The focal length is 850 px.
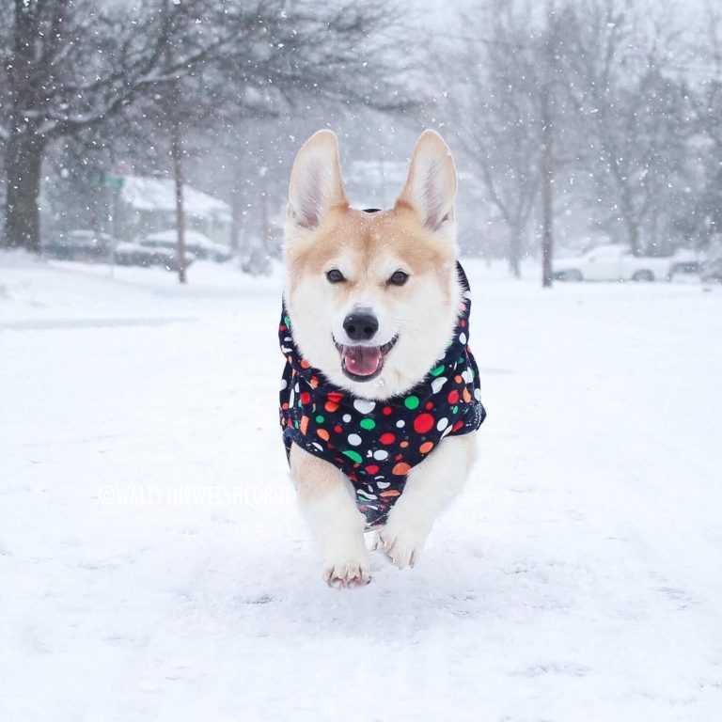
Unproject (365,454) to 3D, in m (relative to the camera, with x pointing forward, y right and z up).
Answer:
(3.01, 0.01, -0.33)

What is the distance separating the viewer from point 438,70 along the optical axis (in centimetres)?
3297

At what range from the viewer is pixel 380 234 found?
3170mm

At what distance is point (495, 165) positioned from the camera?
40781mm

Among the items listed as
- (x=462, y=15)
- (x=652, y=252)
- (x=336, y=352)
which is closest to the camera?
(x=336, y=352)

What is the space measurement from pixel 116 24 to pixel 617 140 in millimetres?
24305

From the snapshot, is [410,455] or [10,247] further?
[10,247]

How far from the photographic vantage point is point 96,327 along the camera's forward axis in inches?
515

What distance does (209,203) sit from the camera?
57.2m

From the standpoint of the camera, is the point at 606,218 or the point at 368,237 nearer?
the point at 368,237

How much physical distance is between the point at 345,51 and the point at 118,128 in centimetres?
578

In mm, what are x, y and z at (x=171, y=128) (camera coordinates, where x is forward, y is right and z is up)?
(20562, -4565, 5607)

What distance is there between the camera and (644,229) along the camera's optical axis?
146 ft

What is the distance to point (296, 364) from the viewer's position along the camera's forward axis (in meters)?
3.20

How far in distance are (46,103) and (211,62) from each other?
3984mm

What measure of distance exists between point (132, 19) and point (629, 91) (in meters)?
23.1

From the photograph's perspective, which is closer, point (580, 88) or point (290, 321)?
point (290, 321)

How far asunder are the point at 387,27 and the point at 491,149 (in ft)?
64.8

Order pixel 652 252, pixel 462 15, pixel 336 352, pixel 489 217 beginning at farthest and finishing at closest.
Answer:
pixel 489 217 → pixel 652 252 → pixel 462 15 → pixel 336 352

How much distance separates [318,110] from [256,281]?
895cm

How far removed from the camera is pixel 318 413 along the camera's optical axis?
10.0 ft

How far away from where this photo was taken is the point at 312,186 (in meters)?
3.38

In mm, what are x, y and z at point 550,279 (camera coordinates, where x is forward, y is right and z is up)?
(28141, 6247, 2682)
